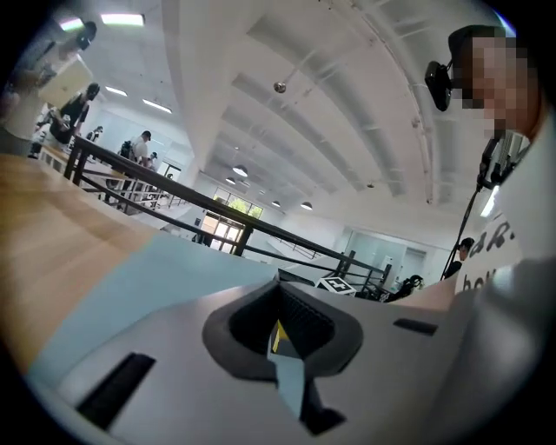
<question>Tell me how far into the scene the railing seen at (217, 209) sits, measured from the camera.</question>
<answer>~0.89 meters</answer>
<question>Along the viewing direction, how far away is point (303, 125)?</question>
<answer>~3.26 meters</answer>
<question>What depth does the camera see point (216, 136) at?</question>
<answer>~4.57 meters</answer>
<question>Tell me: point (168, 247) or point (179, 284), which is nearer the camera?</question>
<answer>point (179, 284)</answer>
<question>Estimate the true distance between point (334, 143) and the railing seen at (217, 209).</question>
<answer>~3.95 meters</answer>
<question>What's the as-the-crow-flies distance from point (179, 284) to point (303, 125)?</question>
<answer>~4.26 meters</answer>
